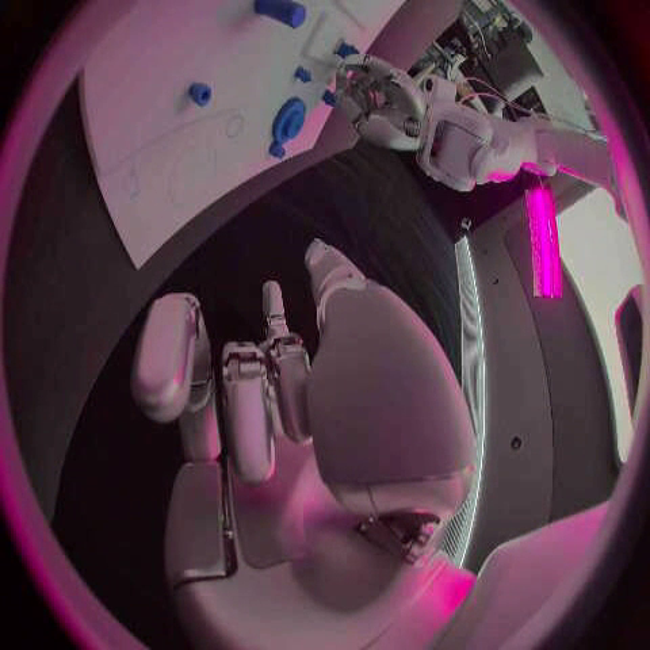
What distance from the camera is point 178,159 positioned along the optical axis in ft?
0.359

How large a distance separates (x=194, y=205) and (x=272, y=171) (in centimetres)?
19.1

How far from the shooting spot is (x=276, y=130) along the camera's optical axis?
0.195m

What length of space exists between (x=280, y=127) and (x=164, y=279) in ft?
0.793

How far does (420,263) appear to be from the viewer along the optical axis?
1.325 m

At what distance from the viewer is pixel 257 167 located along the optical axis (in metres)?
0.240

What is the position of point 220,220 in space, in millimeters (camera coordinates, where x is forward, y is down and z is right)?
(264, -142, -170)

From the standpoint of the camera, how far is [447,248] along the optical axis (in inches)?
74.45

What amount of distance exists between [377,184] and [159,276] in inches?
61.16

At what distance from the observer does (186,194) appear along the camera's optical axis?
5.86 inches

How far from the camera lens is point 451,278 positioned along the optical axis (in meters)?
1.691

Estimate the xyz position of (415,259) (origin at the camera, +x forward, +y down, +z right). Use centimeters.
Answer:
(128.6, -40.8, 74.4)

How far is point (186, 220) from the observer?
17.5cm

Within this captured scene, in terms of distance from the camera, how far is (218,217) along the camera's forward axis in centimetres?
25.7

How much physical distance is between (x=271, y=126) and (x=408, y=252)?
131.2 centimetres

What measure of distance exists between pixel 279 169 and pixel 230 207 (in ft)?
0.420

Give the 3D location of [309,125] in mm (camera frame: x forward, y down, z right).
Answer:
(260, -294, -20)
